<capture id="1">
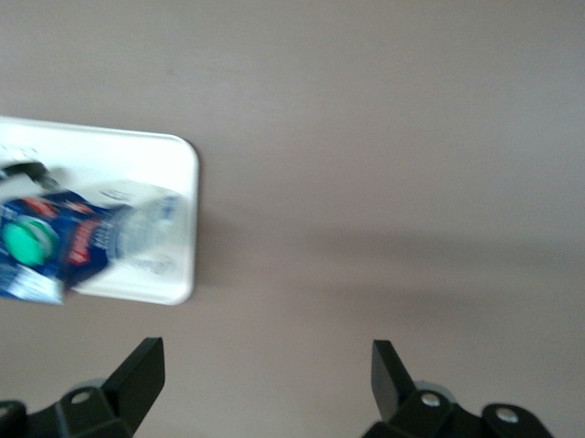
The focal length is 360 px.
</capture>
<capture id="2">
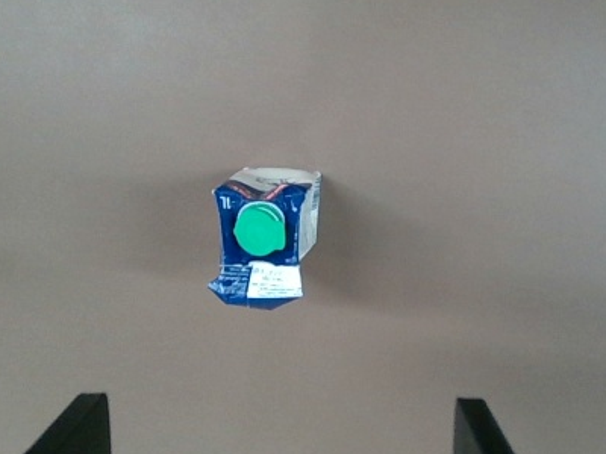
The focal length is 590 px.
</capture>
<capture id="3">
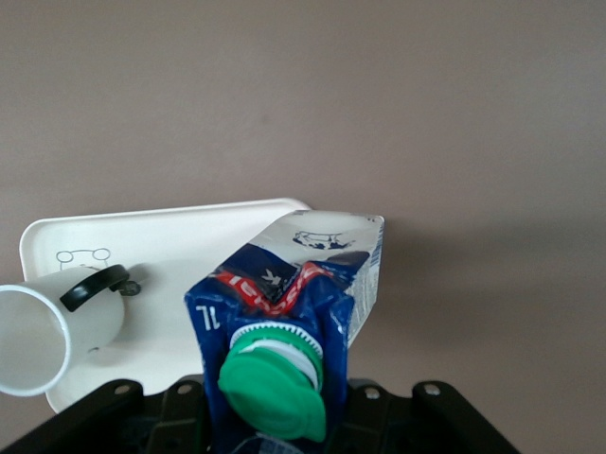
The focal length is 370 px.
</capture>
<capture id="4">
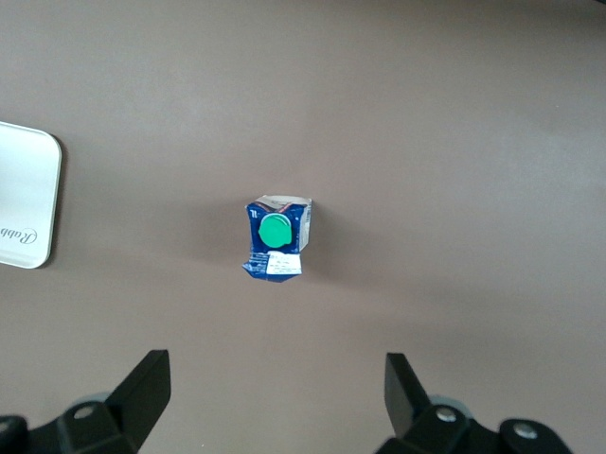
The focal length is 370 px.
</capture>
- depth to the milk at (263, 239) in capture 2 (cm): 37.7
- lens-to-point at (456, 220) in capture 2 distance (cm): 56.2
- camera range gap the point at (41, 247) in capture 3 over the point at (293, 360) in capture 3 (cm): 28.1
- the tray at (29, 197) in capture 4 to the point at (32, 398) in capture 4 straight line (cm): 35.1
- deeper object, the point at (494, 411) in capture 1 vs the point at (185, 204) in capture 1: point at (185, 204) in capture 1
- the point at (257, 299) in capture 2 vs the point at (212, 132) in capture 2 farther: point at (212, 132) in capture 2
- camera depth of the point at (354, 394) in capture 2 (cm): 60.1
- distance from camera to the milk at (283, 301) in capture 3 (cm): 11.0
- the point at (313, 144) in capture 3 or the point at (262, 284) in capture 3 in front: point at (262, 284) in capture 3
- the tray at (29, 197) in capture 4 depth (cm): 57.3
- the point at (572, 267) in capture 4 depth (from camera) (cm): 55.9
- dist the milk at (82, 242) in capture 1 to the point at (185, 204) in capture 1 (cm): 16.7
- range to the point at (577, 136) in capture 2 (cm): 53.9
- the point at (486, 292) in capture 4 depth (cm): 57.0
